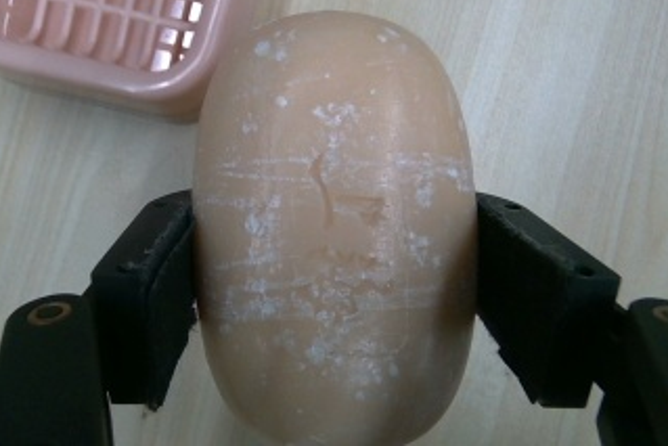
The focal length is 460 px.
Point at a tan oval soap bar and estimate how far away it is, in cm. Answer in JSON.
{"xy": [336, 197], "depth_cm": 7.4}
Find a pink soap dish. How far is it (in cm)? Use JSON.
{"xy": [103, 21], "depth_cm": 12.2}
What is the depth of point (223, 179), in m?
0.080
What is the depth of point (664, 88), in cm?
15.6
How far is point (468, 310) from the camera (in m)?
0.084
